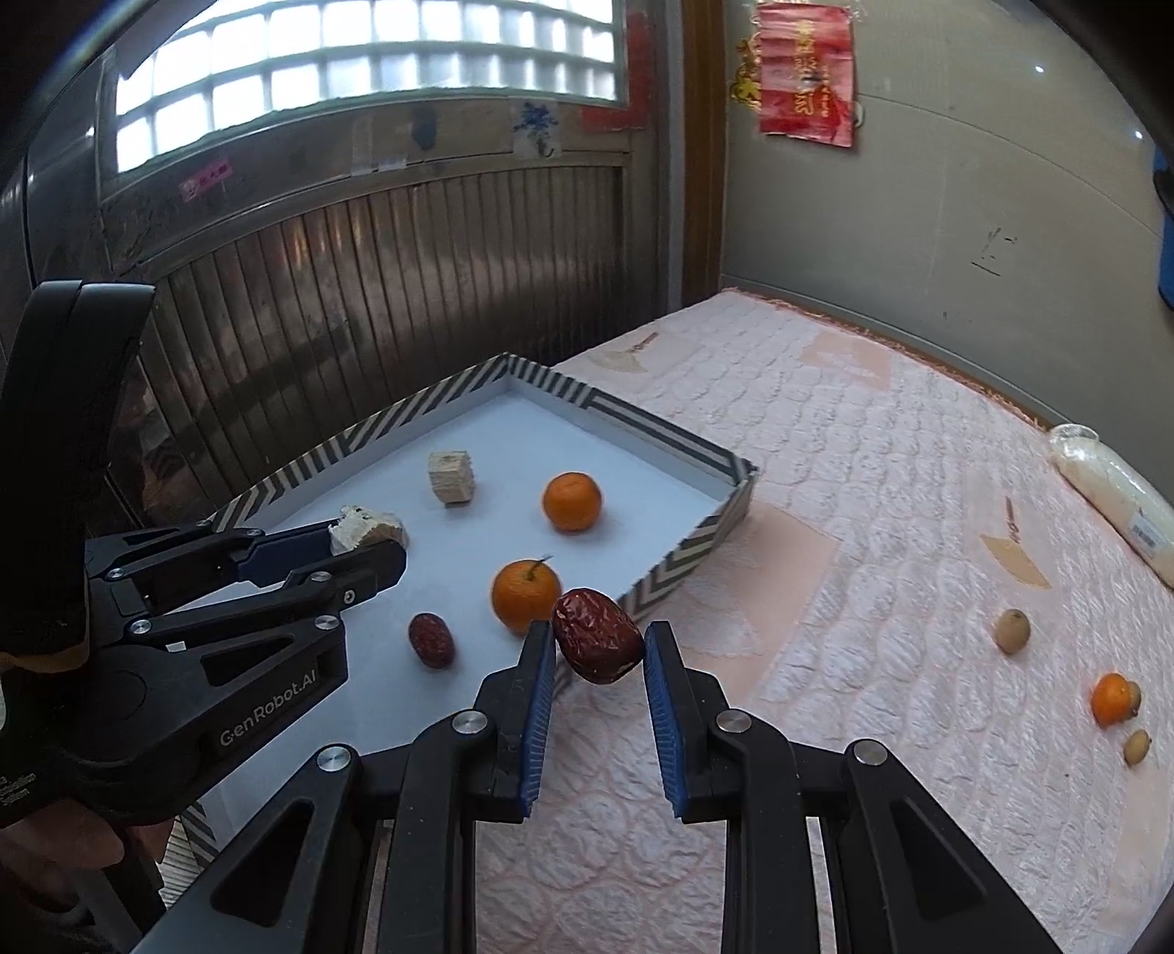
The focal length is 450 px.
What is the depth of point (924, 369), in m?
0.426
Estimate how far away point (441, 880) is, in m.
0.042
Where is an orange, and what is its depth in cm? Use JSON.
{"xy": [572, 501], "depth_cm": 23.5}
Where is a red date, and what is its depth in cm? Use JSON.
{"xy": [601, 641], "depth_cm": 11.4}
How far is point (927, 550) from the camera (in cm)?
23.1
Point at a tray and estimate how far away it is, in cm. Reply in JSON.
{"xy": [527, 422], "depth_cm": 32.9}
